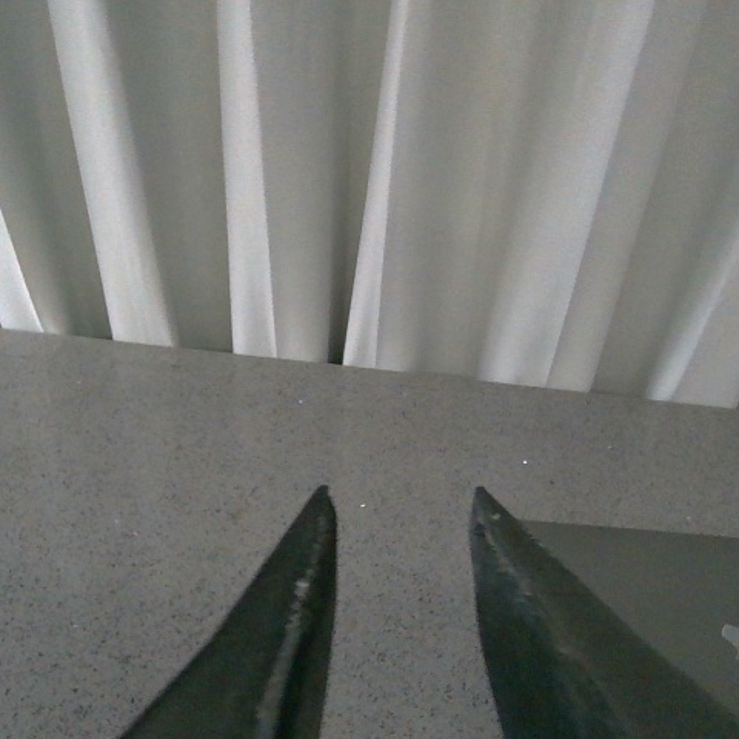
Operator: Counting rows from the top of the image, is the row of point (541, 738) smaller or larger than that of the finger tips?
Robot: larger
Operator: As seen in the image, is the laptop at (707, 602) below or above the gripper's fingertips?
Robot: below
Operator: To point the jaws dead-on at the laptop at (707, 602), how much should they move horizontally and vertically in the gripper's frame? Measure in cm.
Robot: 25.6 centimeters to the right, 28.5 centimeters down
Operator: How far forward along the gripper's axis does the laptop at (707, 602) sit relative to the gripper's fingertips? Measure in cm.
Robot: 21.8 centimeters
